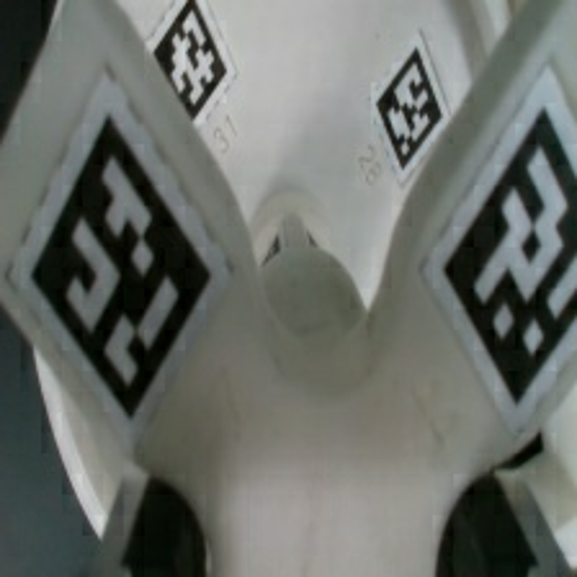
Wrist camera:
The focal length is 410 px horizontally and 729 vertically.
From where this photo was taken, how far away is the point at 243,70 in mm? -> 161 mm
closest to cam between the point at 179,325 and the point at 52,387? -> The point at 179,325
How far from the camera would you say the point at 470,266 is in mm? -> 61 mm
How far is the point at 405,114 located from the point at 212,45 in mm? -> 80 mm
If I drew a straight line from the point at 243,70 to the point at 343,251, how long would it be in mm? -> 60 mm
From the camera, how far is the point at 405,114 in mm? -> 170 mm
Say the depth of the point at 212,45. (Unit: mm) -> 158 mm
distance from camera to the point at 343,251 in mm? -> 177 mm
